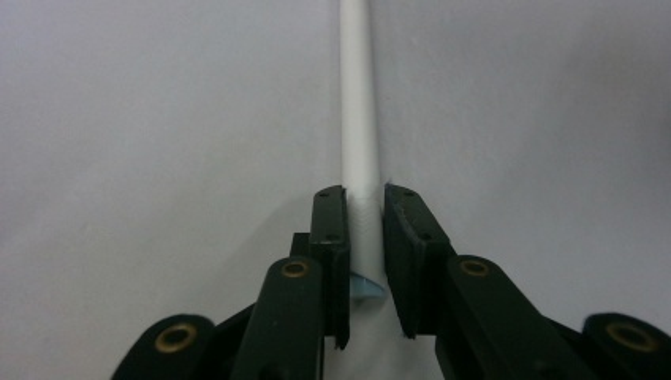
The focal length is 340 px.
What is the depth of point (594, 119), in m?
0.14
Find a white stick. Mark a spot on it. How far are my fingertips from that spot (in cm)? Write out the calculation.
Where the fingertips would meet: at (366, 209), depth: about 11.2 cm
White stick: at (361, 184), depth: about 9.4 cm
Forward = object depth - fingertip depth = 9.4 - 11.2 = -1.8 cm
Right of the fingertips: about -0.3 cm
Down from the fingertips: about -0.8 cm
Distance = sqrt(forward^2 + right^2 + down^2) = sqrt((-1.8)^2 + (-0.3)^2 + (-0.8)^2) = 2.0 cm
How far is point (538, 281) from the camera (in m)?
0.11
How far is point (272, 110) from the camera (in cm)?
13.6
